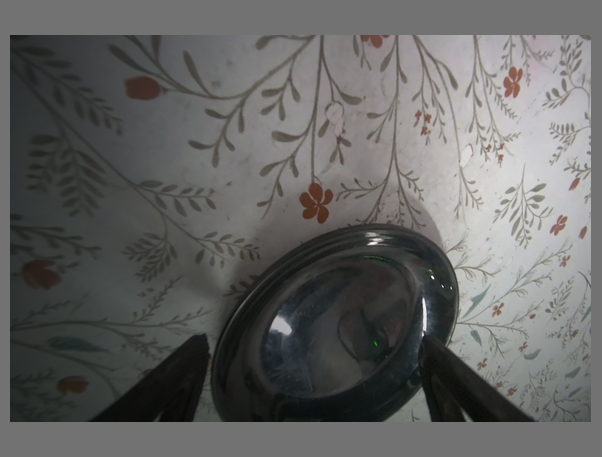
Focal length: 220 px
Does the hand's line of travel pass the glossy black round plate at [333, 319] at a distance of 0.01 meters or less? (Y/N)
N
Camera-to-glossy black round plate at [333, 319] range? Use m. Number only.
0.134
